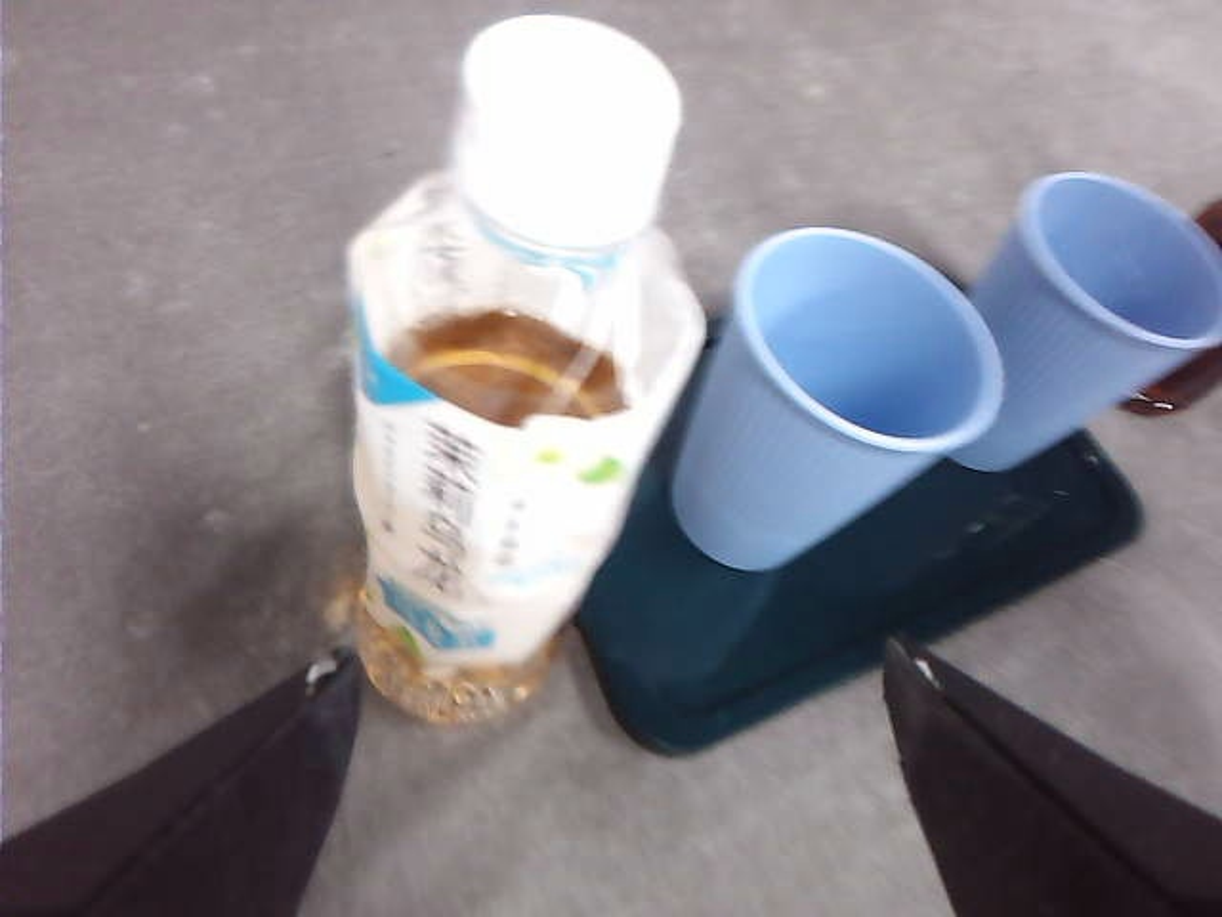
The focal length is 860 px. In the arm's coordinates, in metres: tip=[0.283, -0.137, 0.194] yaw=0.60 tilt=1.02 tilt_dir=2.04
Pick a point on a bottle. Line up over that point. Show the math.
Bottle: at (527, 316)
Spot straight below the gripper: (511, 902)
Error right in the image ≈ -0.020 m
Error up in the image ≈ 0.054 m
Image right, in the arm's axes = (cos(yaw), sin(yaw)) = (cos(0.60), sin(0.60)) = (0.825, 0.565)
Image up, in the arm's axes = (-sin(yaw), cos(yaw)) = (-0.565, 0.825)
Move = error right * image right + error up * image up = -0.020 * (0.825, 0.565) + 0.054 * (-0.565, 0.825) = (-0.047, 0.033) m
New position = tip + move = (0.283, -0.137) + (-0.047, 0.033) = (0.236, -0.104) m
Length of the move = sqrt((-0.047)^2 + 0.033^2) = 0.057 m
Lined up before moving (within 0.02 m)? 0.057 >= 0.02, so no
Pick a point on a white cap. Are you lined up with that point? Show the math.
White cap: at (569, 115)
Spot straight below the gripper: (511, 902)
Error right in the image ≈ -0.019 m (measured parallel to the ground, though from here the point appears right of the landing spot)
Error up in the image ≈ 0.061 m
Image right, in the arm's axes = (cos(yaw), sin(yaw)) = (cos(0.60), sin(0.60)) = (0.825, 0.565)
Image up, in the arm's axes = (-sin(yaw), cos(yaw)) = (-0.565, 0.825)
Move = error right * image right + error up * image up = -0.019 * (0.825, 0.565) + 0.061 * (-0.565, 0.825) = (-0.050, 0.040) m
New position = tip + move = (0.283, -0.137) + (-0.050, 0.040) = (0.233, -0.097) m
Length of the move = sqrt((-0.050)^2 + 0.040^2) = 0.064 m
Lined up (within 0.02 m)? 0.064 >= 0.02, so no
